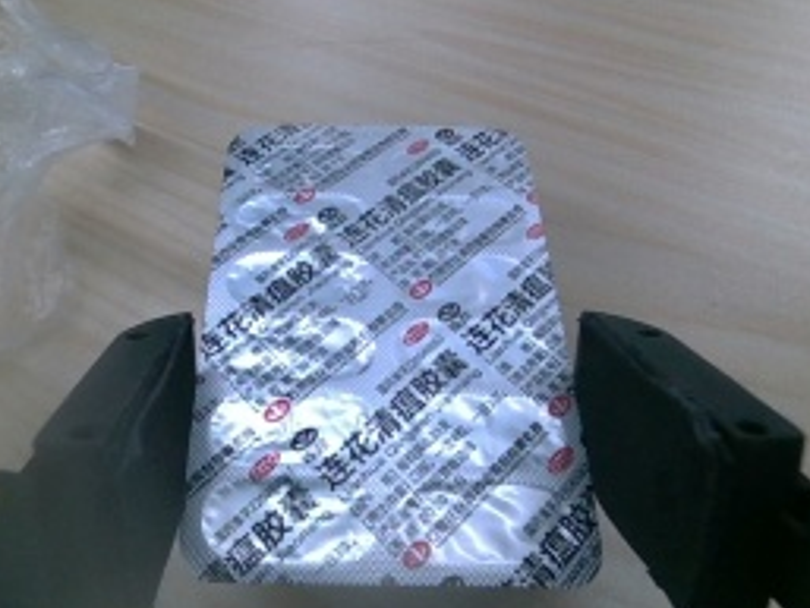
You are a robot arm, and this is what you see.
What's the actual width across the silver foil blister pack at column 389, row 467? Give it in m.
0.049 m
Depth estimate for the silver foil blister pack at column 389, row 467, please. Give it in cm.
8.5 cm
